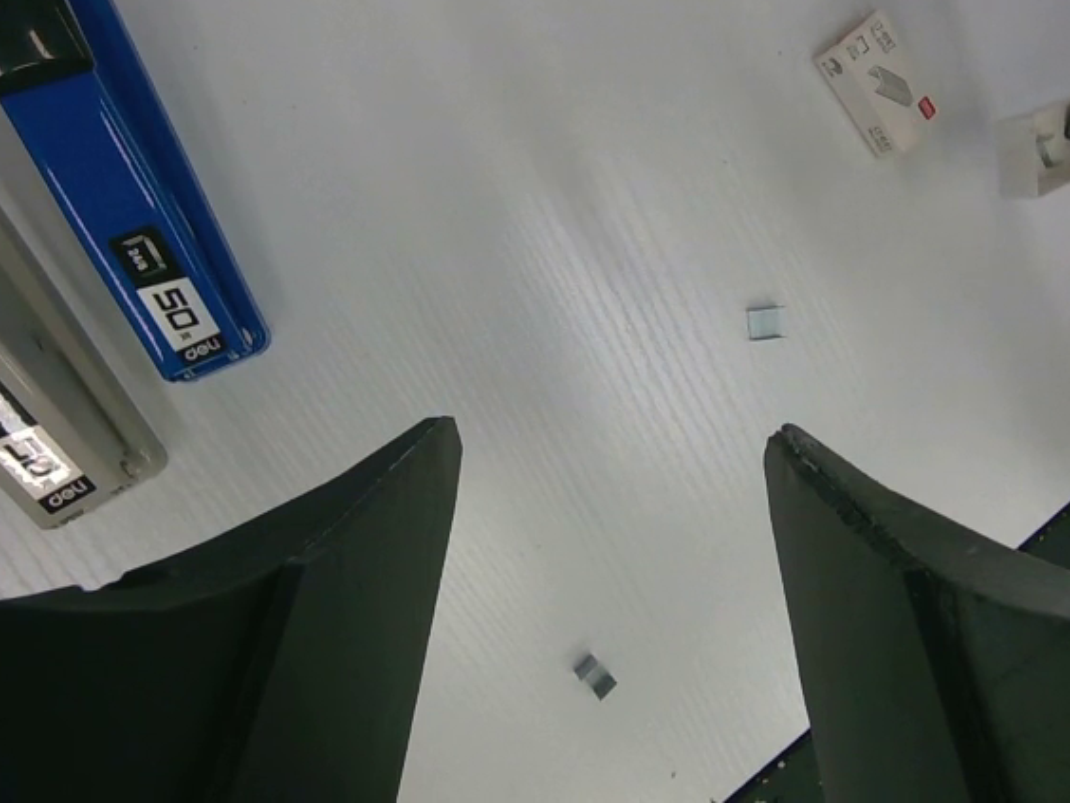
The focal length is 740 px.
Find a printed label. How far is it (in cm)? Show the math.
Position in the image: (21, 447)
Endpoints: (3, 467), (44, 430)
Span in pixels = √((44 - 3)² + (467 - 430)²) = 55 px
Real span ≈ 1.4 cm
Distance from the camera = focal length × real span / span in pixels = 740 × 1.4 / 55 = 18.8 cm
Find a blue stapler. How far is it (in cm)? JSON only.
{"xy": [69, 80], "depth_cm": 18.3}
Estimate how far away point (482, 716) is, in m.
0.275
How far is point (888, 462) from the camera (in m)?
0.332
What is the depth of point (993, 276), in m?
0.348
